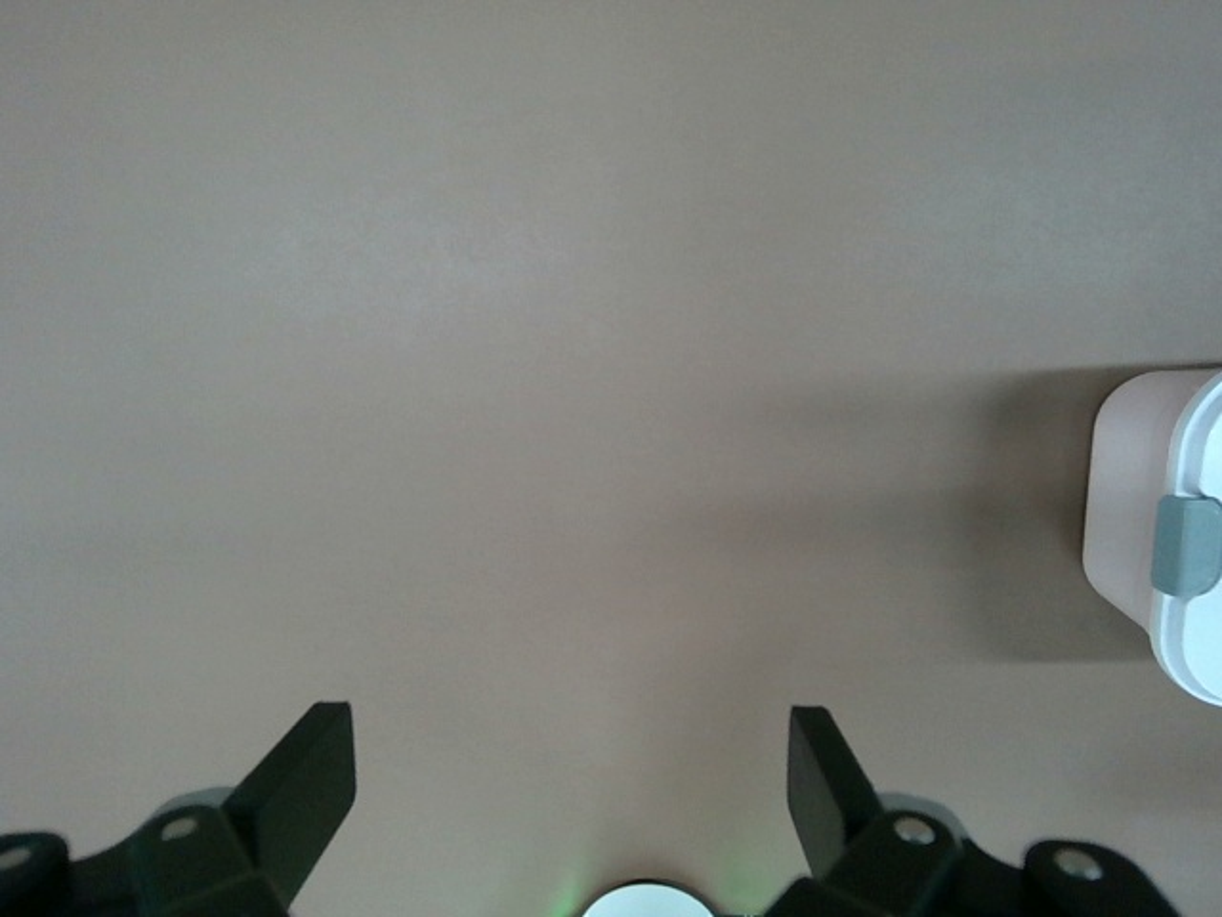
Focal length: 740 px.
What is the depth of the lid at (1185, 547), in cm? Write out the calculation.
Real size ≈ 18.9 cm
Edge pixels: (1185, 409), (1185, 688)
Size in the image = 688 - 409 = 279 px
Distance = focal length * real size / size in the image = 740 * 18.9 / 279 = 50.1 cm
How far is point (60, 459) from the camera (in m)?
0.65
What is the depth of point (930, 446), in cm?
61.9
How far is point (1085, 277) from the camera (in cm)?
58.7
